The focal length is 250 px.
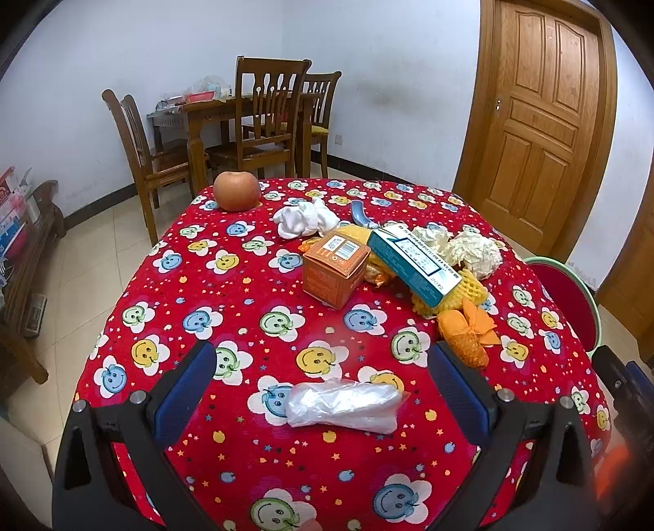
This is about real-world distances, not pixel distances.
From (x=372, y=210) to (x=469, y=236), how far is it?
0.536 ft

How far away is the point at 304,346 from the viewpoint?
194 mm

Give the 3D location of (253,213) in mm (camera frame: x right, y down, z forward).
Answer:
(-106, -85, 361)

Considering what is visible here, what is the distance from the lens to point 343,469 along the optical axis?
0.120m

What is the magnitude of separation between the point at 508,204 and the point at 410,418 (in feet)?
6.310

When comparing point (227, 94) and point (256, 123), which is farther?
point (227, 94)

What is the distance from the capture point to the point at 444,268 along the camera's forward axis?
218 millimetres

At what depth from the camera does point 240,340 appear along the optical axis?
193mm

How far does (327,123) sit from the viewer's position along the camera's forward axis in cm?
163.8

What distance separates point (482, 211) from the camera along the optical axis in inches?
63.88

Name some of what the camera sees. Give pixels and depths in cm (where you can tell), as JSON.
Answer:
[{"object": "orange wrapper", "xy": [466, 331], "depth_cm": 17.3}, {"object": "crumpled clear plastic bag", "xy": [343, 405]}, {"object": "apple", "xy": [237, 191], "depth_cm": 34.8}, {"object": "red smiley tablecloth", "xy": [245, 286], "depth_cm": 24.4}, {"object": "teal-and-white box", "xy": [413, 266], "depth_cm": 20.5}, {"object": "white tissue wad", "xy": [305, 219], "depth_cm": 29.7}]

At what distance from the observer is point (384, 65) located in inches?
55.07

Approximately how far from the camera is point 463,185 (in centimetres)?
147.7

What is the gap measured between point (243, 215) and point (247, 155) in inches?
38.61

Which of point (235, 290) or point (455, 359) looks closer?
point (455, 359)

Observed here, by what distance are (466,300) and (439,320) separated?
0.046 meters

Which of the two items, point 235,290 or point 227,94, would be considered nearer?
point 235,290

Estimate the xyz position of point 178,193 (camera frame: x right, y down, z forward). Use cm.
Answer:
(-123.0, -64.8, 179.9)
